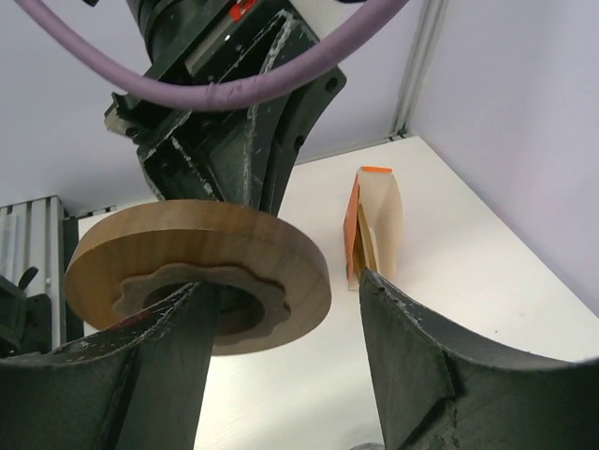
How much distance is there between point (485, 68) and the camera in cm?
62.1

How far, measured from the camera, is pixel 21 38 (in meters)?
0.477

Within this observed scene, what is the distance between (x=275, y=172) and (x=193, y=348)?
0.091 m

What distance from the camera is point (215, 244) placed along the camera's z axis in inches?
4.32

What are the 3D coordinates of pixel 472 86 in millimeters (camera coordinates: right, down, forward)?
(312, -255, 656)

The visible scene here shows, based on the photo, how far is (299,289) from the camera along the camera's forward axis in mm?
132

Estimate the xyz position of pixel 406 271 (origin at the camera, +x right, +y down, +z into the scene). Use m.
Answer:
(0.171, 0.069, 0.585)

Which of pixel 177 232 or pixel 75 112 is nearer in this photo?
pixel 177 232

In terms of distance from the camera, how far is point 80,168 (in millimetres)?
642

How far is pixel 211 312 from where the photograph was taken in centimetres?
12.9

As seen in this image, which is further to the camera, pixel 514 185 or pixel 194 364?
pixel 514 185

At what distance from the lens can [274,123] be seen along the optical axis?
163mm

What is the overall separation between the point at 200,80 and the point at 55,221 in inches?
23.35

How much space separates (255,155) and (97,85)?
0.525 metres

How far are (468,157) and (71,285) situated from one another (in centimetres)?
73.1

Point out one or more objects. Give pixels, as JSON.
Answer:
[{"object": "ring", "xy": [201, 263]}]

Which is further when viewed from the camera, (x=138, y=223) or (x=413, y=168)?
(x=413, y=168)

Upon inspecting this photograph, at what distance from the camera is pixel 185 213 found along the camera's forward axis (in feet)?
0.355
